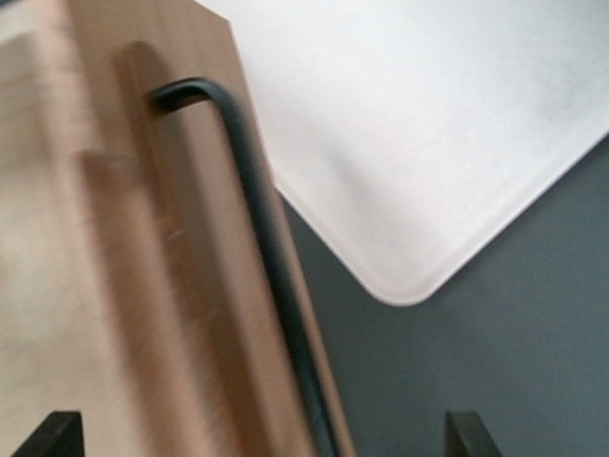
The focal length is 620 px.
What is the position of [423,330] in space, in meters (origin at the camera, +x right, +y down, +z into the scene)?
(0.089, 0.076, 0.460)

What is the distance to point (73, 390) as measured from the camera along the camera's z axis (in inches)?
12.07

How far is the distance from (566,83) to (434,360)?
217 mm

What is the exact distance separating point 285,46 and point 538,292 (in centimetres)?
26.5

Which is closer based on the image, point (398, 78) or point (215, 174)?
point (215, 174)

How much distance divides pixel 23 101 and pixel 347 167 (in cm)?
24.6

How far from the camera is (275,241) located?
21.3cm

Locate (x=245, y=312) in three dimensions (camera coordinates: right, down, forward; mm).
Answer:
(-24, 34, 251)

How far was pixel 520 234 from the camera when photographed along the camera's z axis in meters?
0.431

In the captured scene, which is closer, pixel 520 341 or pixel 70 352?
pixel 70 352

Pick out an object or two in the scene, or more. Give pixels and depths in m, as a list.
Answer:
- handle [282,304]: 0.210 m

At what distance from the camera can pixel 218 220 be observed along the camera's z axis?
25.3cm

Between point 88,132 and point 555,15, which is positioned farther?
point 555,15

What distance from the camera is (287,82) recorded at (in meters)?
0.486

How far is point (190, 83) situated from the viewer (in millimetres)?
224

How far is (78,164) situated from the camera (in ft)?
0.617

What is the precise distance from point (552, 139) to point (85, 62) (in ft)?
1.072

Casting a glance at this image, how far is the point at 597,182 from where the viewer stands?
16.16 inches
